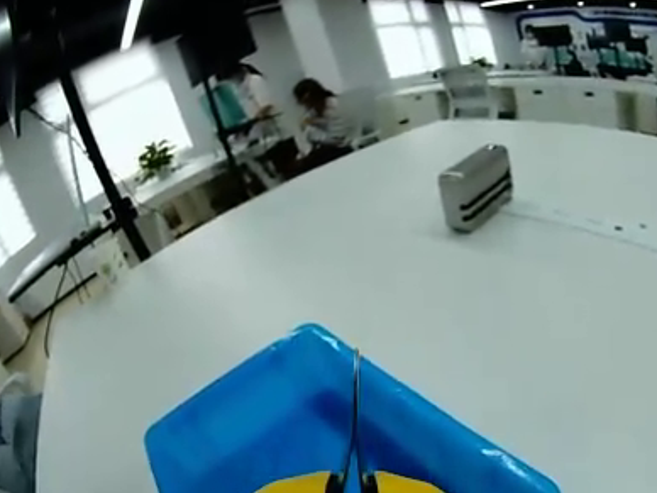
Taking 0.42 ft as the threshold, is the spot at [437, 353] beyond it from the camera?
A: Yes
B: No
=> A: Yes
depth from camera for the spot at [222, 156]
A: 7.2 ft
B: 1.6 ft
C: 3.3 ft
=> A: 7.2 ft
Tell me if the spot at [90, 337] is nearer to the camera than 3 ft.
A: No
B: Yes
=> B: Yes
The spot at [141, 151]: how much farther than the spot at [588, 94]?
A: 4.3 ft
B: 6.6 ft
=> B: 6.6 ft
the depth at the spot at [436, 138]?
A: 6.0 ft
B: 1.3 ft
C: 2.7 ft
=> C: 2.7 ft
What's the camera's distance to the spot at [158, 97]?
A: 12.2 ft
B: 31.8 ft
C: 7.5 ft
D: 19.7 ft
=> A: 12.2 ft
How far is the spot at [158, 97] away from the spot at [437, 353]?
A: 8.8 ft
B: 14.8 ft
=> B: 14.8 ft
